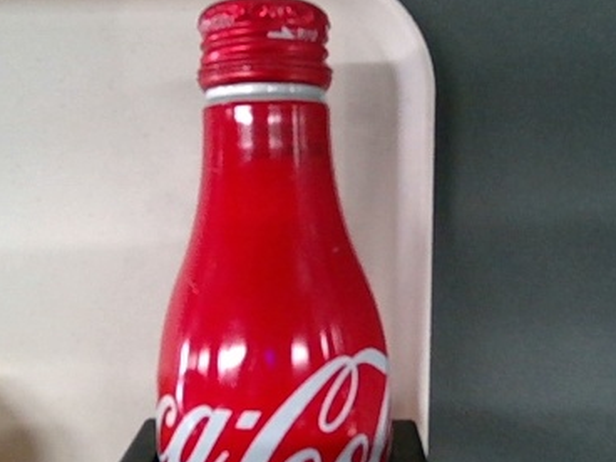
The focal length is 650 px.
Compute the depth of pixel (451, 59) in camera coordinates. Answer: Estimated at 19 cm.
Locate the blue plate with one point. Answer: There isn't a blue plate in this view.
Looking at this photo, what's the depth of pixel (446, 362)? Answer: Roughly 19 cm from the viewpoint.
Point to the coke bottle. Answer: (272, 380)
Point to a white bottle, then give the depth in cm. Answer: I don't see a white bottle.
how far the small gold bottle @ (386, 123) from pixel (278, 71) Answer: I don't see any small gold bottle in this image.
